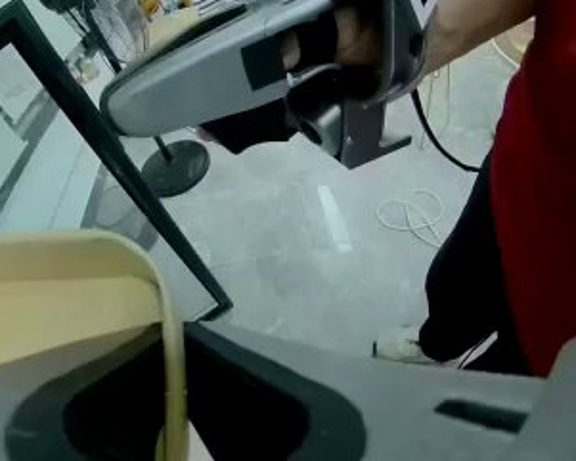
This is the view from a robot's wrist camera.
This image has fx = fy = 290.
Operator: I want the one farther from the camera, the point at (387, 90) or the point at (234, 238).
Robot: point at (234, 238)
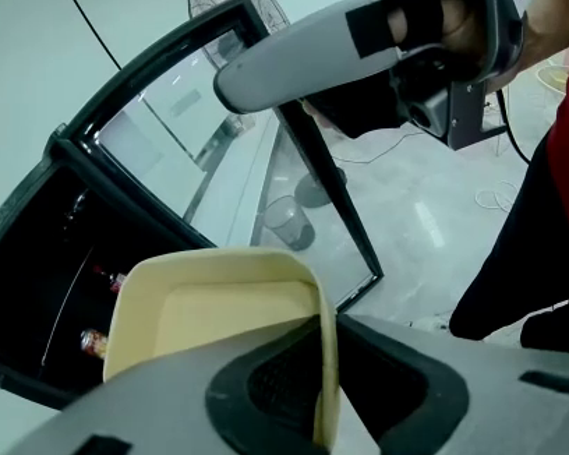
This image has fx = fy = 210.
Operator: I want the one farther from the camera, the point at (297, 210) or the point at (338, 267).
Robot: point at (338, 267)
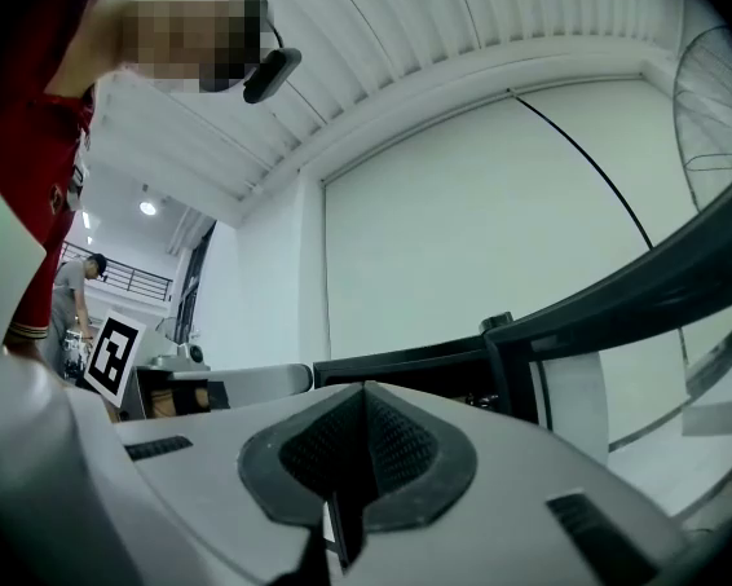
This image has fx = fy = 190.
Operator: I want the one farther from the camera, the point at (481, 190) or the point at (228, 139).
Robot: point at (228, 139)
